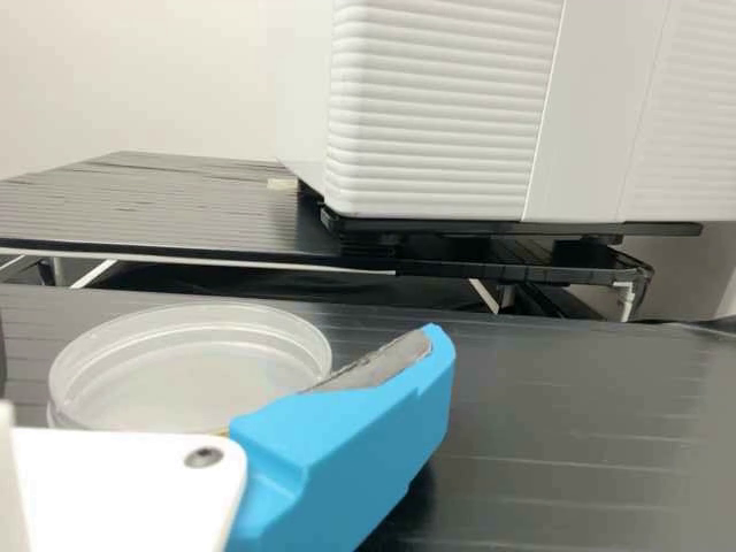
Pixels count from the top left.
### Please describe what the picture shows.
A blue gripper finger with a grey pad is positioned beside a translucent round dish on a black ridged surface, with a large white ribbed object standing on a black base behind it.

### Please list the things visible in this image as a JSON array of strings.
["blue gripper finger with a grey pad", "white gripper part with a screw", "translucent round dish", "black ridged surfaces", "large white ribbed object on a black base", "pale wall"]

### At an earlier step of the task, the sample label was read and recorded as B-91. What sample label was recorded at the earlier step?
The label was B-91.

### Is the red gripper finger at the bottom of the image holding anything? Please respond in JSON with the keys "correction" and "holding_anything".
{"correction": "The gripper finger is blue, not red.", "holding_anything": "No object is visibly held by it."}

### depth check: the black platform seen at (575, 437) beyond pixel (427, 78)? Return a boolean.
false

